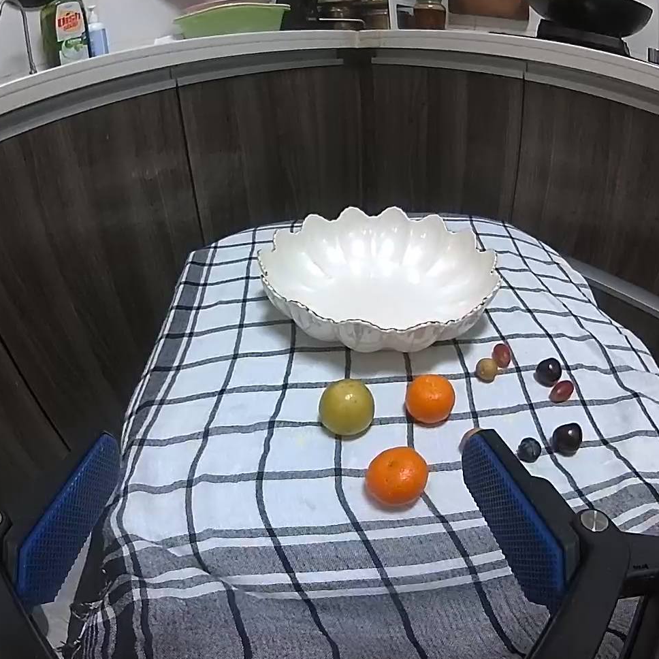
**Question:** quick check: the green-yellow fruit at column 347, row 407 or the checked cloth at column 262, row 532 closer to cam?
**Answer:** the checked cloth

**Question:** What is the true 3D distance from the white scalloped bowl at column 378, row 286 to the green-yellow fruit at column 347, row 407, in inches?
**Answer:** 9.4 in

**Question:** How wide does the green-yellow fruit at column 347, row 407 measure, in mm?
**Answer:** 47 mm

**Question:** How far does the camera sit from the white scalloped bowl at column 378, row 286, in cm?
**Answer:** 53.3 cm

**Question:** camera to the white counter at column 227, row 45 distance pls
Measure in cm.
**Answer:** 58.3 cm

